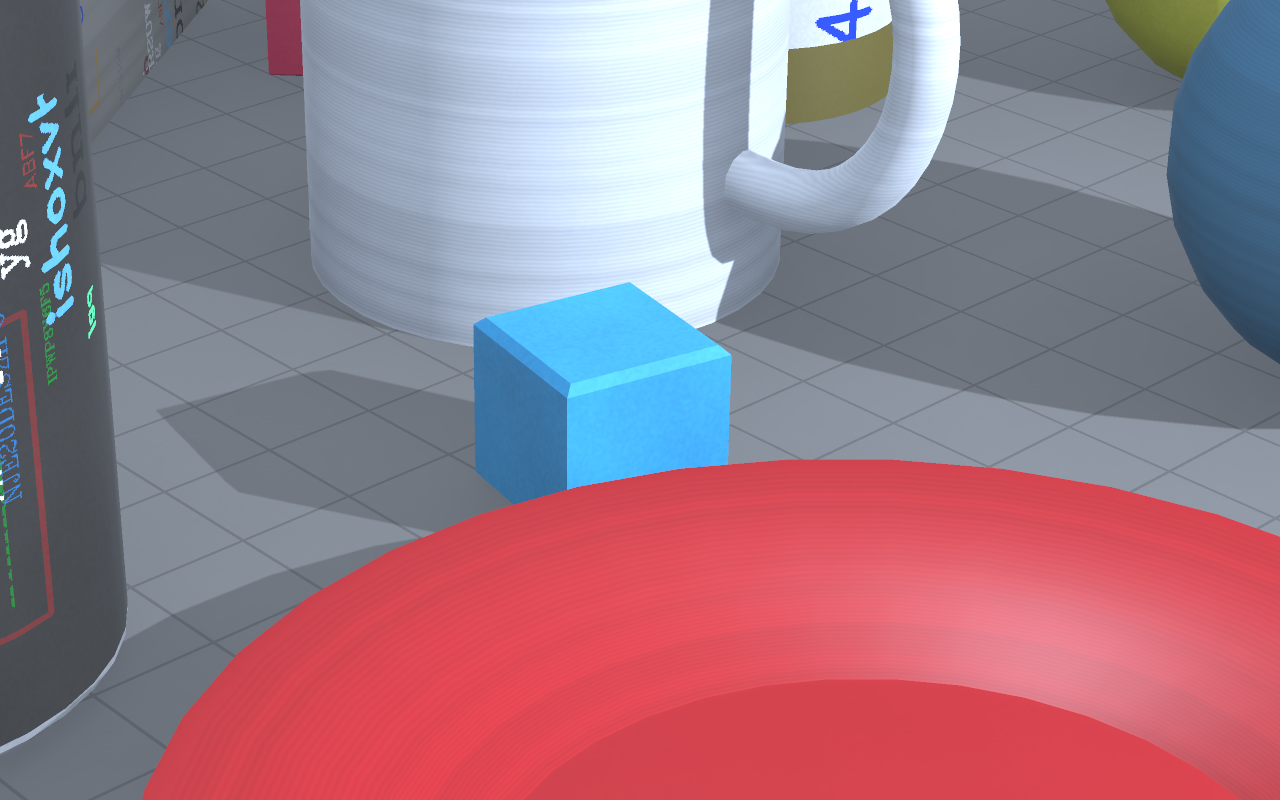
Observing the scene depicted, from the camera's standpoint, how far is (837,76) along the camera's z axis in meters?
0.535

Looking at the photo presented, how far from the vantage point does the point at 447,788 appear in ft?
1.085

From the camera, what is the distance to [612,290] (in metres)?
0.408

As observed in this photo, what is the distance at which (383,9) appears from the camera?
43.1cm

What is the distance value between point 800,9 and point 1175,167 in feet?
0.386

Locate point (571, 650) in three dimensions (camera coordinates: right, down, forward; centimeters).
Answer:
(-0.9, 3.1, 35.4)

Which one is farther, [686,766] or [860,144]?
[860,144]

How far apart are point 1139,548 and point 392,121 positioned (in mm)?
139

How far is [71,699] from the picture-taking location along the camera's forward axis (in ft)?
1.147

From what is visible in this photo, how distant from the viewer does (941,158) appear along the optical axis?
1.712 ft

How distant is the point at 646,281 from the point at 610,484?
0.246 feet

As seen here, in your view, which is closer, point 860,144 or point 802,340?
point 802,340

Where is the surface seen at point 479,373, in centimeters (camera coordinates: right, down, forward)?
(-2.3, -0.4, 40.2)

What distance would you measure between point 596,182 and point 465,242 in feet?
0.075

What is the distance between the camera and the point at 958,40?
0.421 m

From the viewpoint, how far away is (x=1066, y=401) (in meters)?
0.436

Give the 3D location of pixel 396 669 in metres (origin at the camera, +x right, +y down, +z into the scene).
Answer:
(-0.029, 0.033, 0.344)

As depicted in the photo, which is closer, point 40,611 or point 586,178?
point 40,611

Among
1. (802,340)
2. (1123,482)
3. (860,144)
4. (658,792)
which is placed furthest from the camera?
(860,144)

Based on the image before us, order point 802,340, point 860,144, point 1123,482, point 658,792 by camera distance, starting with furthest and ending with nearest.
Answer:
point 860,144
point 802,340
point 1123,482
point 658,792

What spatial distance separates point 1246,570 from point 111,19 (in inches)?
10.08

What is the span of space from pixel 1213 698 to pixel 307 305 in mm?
176

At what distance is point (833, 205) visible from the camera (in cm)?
43.8
